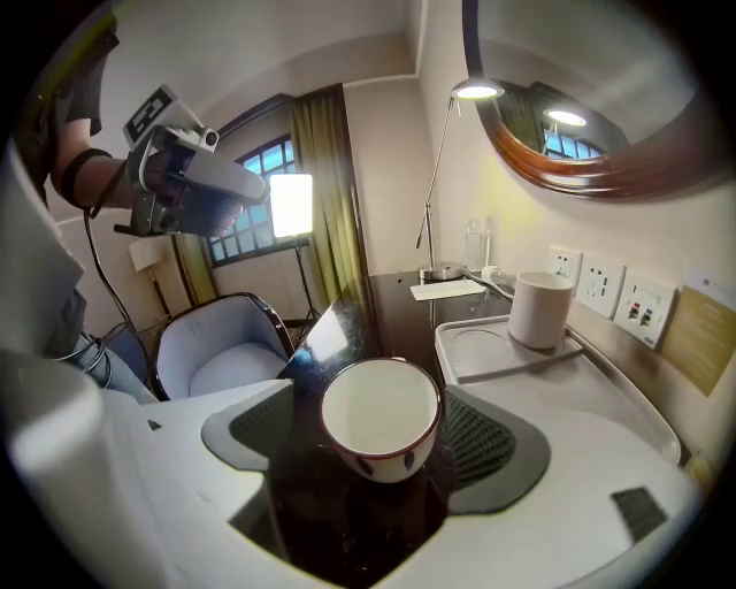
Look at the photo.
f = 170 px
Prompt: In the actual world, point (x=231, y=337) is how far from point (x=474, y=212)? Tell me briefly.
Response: Estimated: 157 centimetres.

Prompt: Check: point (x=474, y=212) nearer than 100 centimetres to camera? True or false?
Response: True.

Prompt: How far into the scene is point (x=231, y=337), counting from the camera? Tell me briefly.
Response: That's 98 centimetres.

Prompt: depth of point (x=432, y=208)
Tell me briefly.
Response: Estimated at 114 centimetres.

